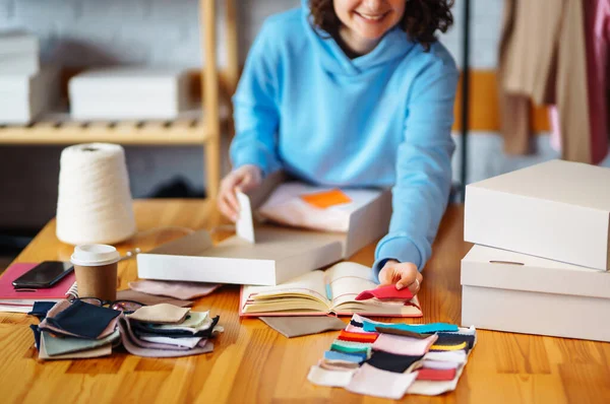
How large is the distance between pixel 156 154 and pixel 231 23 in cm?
59

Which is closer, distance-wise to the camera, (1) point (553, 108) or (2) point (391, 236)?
(2) point (391, 236)

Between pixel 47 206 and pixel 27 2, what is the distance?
776mm

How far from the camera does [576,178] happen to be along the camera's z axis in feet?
4.53

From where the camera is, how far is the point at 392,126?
1.82m

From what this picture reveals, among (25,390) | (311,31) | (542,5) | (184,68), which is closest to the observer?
(25,390)

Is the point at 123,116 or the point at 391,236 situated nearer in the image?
the point at 391,236

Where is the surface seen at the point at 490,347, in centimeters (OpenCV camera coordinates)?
(27, 21, 123)

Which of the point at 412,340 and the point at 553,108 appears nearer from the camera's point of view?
the point at 412,340

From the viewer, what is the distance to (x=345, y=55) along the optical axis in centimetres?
177

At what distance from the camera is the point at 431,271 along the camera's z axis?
1521 millimetres

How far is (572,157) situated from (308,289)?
1.42 m

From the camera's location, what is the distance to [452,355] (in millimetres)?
1169

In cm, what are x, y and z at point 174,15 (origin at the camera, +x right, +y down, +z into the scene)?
(-47, -67, 303)

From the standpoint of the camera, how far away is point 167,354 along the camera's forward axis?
119 centimetres

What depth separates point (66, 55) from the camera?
10.1 feet

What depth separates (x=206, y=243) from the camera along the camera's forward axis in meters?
1.55

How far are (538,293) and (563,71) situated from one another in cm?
142

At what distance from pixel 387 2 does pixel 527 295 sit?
66 centimetres

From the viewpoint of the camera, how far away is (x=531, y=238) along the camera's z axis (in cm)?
126

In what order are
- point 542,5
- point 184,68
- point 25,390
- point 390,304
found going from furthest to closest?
point 184,68
point 542,5
point 390,304
point 25,390

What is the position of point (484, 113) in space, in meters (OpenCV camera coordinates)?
(0.66, -0.33, 3.13)

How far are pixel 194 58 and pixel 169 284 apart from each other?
177 centimetres
